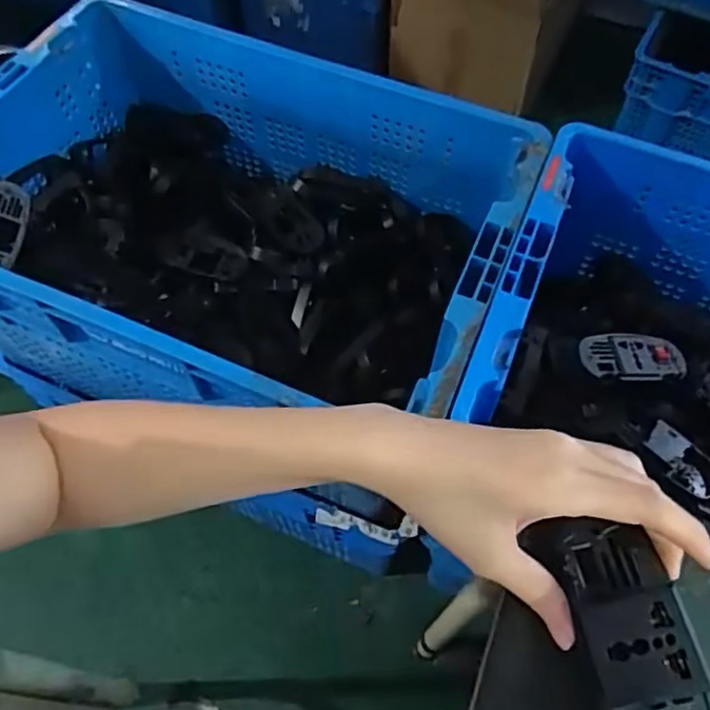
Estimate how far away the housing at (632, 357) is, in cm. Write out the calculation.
Opposite edges: (578, 357), (685, 357)
Real size ≈ 9.8 cm
Apparent size = 685 − 578 = 107 px
Focal length ≈ 650 px
Depth = focal length × real size / apparent size = 650 × 9.8 / 107 = 59.5 cm
